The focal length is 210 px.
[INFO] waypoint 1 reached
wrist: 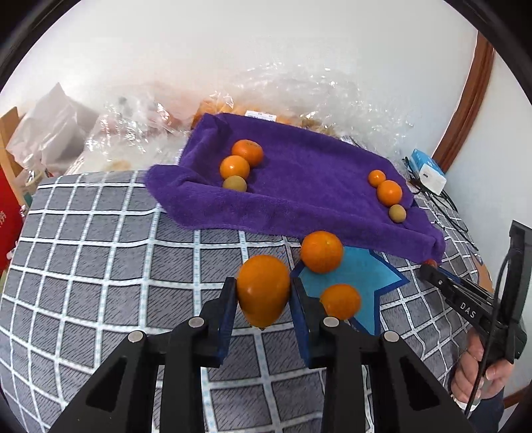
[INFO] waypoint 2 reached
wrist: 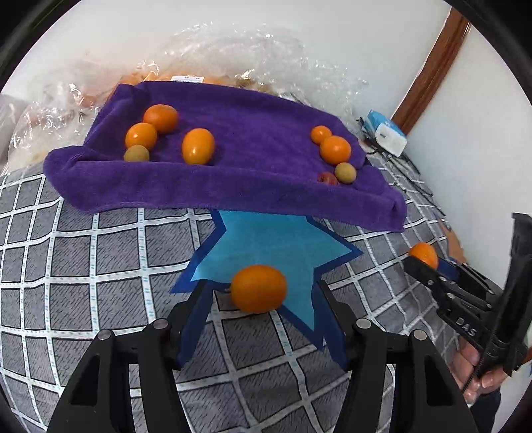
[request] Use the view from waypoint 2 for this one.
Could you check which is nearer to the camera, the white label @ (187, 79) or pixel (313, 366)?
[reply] pixel (313, 366)
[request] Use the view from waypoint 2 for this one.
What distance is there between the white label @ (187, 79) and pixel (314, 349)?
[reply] ~37.9 cm
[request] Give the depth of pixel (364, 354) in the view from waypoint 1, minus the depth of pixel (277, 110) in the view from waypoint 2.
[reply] -22.1 cm
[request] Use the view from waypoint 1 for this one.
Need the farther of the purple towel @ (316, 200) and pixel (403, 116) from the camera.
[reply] pixel (403, 116)
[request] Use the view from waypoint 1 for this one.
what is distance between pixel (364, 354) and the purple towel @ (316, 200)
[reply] ~20.4 cm
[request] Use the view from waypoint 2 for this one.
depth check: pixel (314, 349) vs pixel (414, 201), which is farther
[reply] pixel (414, 201)
